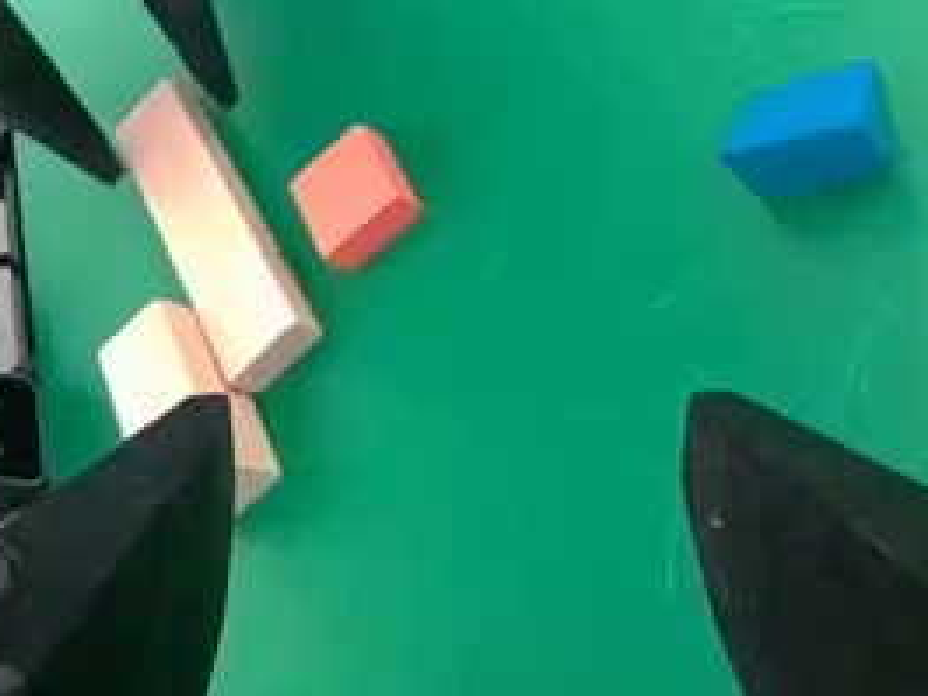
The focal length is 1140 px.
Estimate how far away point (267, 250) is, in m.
0.350
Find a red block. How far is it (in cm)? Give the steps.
Location: (358, 204)
Endpoints: (318, 154), (388, 242)
Span in pixels = sqrt((388 - 318)^2 + (242 - 154)^2) = 112 px
Real span: about 3.4 cm
Depth = focal length * real span / span in pixels = 1140 * 3.4 / 112 = 34.6 cm
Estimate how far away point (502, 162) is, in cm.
31.9
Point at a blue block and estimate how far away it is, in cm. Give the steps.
Location: (810, 131)
Endpoints: (795, 82), (817, 192)
Span in pixels = sqrt((817 - 795)^2 + (192 - 82)^2) = 112 px
Real span: about 2.5 cm
Depth = focal length * real span / span in pixels = 1140 * 2.5 / 112 = 25.4 cm
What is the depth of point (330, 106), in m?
0.370
